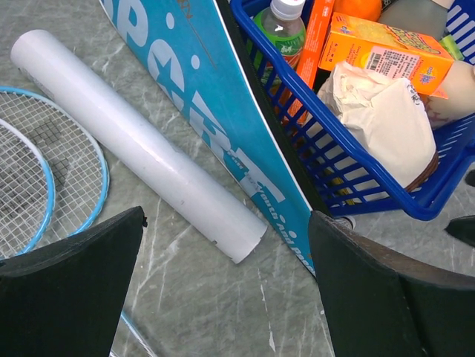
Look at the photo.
The gripper tips — how far from the white tube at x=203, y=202? Answer in mm. Answer in a sentence.
Answer: The Euclidean distance from the gripper fingertips to the white tube is 212 millimetres.
